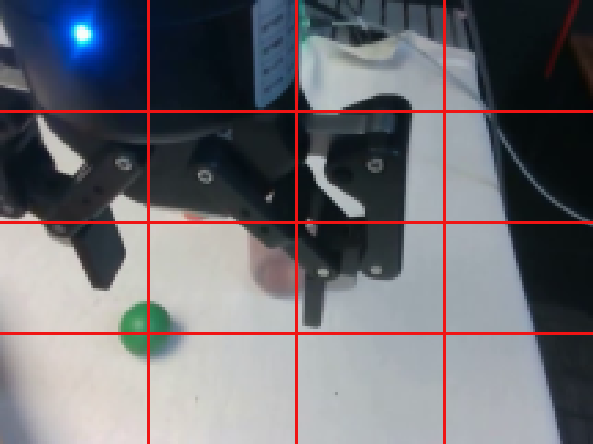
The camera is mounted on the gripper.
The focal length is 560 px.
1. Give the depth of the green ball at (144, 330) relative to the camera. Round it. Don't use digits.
forty-six centimetres
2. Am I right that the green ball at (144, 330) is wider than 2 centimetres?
yes
